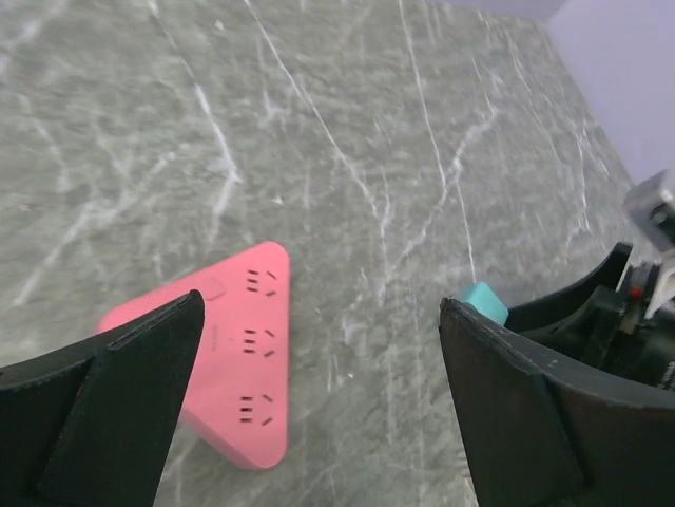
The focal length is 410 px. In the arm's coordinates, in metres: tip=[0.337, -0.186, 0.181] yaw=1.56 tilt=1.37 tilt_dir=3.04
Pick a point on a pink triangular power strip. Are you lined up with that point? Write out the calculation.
Pink triangular power strip: pixel (235, 406)
Where the gripper would land if it went straight down: (238, 371)
Offset right in the image ~ 0.001 m
Offset up in the image ~ -0.021 m
Image right, in the arm's axes = (cos(yaw), sin(yaw)) = (cos(1.56), sin(1.56)) = (0.011, 1.000)
Image up, in the arm's axes = (-sin(yaw), cos(yaw)) = (-1.000, 0.011)
Move = offset right * image right + offset up * image up = 0.001 * (0.011, 1.000) + (-0.021) * (-1.000, 0.011) = (0.021, 0.001) m
New position = tip + move = (0.337, -0.186) + (0.021, 0.001) = (0.358, -0.185) m
Distance to move = sqrt(0.021**2 + 0.001**2) = 0.021 m
Lined up (within 0.02 m)? 0.021 >= 0.02, so no
